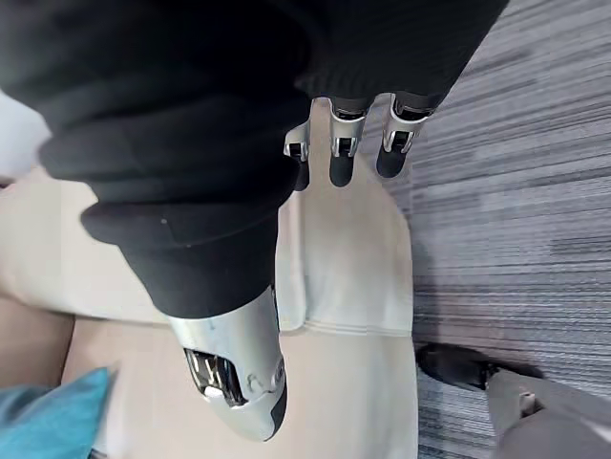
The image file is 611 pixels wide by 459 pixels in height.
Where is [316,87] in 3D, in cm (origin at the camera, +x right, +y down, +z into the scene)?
(0.4, -3.6, 6.8)

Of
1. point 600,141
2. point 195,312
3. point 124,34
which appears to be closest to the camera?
point 124,34

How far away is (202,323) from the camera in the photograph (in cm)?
6.9

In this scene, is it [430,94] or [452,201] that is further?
[452,201]

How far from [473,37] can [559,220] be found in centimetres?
62.8

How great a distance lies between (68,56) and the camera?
0.04 metres

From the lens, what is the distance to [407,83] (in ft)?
0.24

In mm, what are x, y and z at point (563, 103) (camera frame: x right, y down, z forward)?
(515, -265, 544)

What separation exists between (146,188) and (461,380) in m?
0.62

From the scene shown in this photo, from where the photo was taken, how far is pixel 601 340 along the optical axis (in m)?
0.45

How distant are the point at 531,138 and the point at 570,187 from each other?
0.12 m

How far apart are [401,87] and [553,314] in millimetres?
610

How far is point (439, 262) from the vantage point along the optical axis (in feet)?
2.00

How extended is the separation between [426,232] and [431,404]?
1.140ft

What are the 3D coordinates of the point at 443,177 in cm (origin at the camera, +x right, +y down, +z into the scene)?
(32.6, -14.2, 64.1)

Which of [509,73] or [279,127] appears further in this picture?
[509,73]

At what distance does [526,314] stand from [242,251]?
63.0cm

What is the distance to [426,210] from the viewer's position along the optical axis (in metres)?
0.65

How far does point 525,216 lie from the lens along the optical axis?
54.3 cm

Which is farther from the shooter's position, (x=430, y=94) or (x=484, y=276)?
(x=484, y=276)

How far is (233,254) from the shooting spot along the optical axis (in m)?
0.06

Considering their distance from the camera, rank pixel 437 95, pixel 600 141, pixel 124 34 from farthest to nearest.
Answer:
pixel 600 141
pixel 437 95
pixel 124 34

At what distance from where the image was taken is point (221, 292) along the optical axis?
0.216 ft
